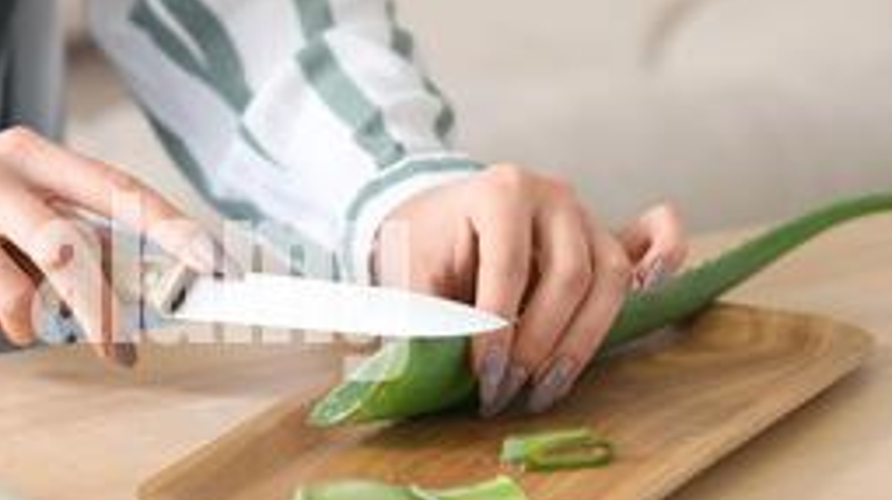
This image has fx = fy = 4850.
distance camera the aloe vera slice @ (645, 312)
Answer in a sentence.
Answer: It's 7.7 feet away.
Let me know whether the knife exceeds 0.13 feet in width.
Answer: nope
Camera distance of the knife? Tell me briefly.
Answer: About 7.1 feet.
